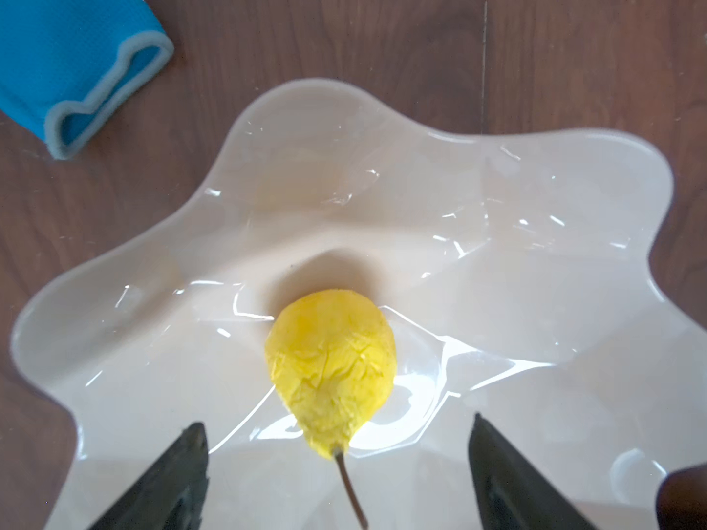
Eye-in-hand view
Prompt: Given that the yellow fruit seen at [330, 349] won't move, must the fruit bowl seen at [578, 396] go left or right to reach it?
Response: left

Prompt: Is the yellow fruit seen at [330, 349] too broad to fit between fingers with a 1 inch opening? (Y/N)
Response: Y

